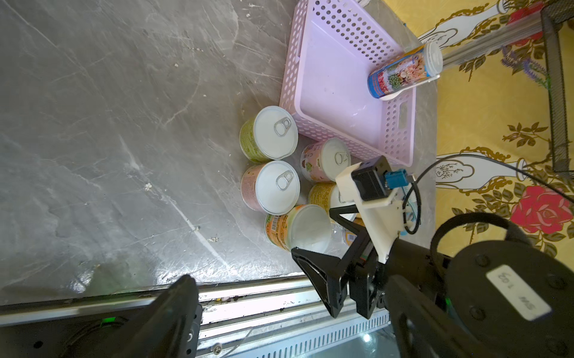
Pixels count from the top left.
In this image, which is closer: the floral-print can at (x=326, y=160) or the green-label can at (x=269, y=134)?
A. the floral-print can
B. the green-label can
B

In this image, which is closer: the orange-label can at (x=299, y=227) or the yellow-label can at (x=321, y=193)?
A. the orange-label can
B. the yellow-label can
A

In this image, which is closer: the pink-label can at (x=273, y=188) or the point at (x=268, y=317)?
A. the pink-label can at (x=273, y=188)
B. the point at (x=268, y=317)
A

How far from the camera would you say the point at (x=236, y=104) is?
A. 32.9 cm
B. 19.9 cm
A

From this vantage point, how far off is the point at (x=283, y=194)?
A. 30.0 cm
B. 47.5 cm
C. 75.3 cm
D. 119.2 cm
A

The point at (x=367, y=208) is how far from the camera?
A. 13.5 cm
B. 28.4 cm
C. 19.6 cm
C

